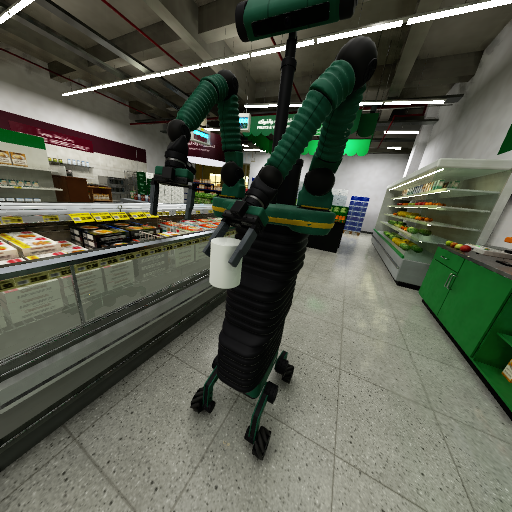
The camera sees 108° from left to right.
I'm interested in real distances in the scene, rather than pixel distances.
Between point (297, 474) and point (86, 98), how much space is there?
12.989 metres

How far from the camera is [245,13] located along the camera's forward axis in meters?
0.632

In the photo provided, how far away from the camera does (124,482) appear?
2.685 feet

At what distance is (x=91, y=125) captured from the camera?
8.340 metres

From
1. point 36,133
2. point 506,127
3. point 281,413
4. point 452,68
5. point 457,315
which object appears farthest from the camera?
point 36,133

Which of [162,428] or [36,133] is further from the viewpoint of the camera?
[36,133]

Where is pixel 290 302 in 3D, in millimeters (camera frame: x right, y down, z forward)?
(197, 266, 1058)

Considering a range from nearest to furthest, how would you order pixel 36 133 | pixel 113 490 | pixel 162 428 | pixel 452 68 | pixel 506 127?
pixel 113 490 → pixel 162 428 → pixel 506 127 → pixel 452 68 → pixel 36 133

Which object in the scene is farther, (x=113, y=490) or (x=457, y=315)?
(x=457, y=315)

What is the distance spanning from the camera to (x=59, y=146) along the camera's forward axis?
761.6 cm

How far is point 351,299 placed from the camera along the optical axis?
2653 millimetres

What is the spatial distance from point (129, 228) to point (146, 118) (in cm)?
1235.8

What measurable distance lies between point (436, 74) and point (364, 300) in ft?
20.855

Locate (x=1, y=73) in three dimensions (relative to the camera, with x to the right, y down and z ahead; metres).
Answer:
(-8.360, -5.995, 6.082)

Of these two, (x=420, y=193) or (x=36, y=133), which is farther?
(x=36, y=133)

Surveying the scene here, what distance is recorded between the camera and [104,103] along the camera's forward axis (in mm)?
8562

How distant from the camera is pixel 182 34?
4059 mm

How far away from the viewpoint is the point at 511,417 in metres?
1.270

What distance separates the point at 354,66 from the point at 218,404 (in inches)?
63.24

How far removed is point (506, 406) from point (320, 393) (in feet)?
4.381

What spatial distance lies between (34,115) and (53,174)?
5.800 metres

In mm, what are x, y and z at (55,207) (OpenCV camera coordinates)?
(-1598, -387, 1476)

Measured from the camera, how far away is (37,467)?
2.728ft
